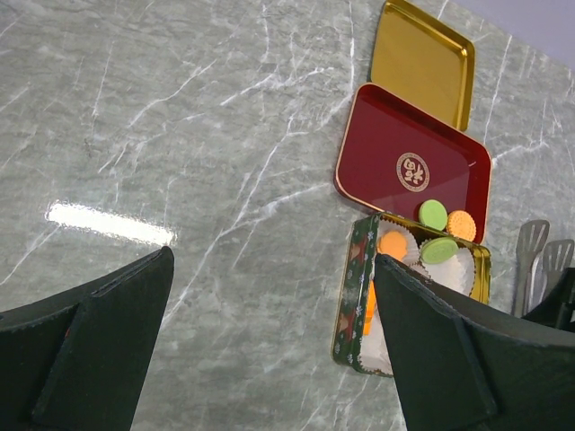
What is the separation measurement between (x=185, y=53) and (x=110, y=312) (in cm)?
37.2

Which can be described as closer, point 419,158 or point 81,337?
point 81,337

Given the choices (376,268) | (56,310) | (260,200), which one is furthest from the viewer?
(260,200)

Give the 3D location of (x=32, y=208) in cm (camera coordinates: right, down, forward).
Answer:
(-22.8, -0.8, 31.3)

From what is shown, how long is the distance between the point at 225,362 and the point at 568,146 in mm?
691

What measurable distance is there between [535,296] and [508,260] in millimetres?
72

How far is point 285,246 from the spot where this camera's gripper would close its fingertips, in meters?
0.245

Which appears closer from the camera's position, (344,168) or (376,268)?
(376,268)

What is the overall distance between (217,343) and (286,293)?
3.45 inches

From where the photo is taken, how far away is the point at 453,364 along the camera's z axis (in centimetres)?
7.8

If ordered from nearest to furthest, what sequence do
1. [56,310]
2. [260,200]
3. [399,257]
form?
[56,310], [260,200], [399,257]

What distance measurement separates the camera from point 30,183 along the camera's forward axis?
0.317 m

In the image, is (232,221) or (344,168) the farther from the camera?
(344,168)

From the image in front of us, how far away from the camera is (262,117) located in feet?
1.363

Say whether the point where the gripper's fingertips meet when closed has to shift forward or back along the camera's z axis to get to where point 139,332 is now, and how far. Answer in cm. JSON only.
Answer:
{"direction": "back", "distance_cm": 3.2}

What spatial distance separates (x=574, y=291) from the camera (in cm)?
41.5

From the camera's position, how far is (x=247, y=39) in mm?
429

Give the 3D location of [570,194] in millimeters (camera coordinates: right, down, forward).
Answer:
(492, -41, 602)

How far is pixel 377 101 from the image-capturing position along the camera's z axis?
0.475 metres

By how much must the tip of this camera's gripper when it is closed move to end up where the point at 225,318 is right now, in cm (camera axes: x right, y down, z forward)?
(-5.6, 8.4, 20.6)

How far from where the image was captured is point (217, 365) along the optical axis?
1.130ft

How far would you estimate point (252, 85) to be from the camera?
419 mm

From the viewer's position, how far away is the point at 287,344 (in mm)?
373

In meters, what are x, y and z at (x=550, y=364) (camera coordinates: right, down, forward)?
(0.038, 0.021, 0.050)

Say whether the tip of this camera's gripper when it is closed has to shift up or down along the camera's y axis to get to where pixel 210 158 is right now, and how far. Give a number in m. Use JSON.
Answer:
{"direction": "up", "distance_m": 0.082}

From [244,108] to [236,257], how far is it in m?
0.174

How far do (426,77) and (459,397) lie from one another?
547 millimetres
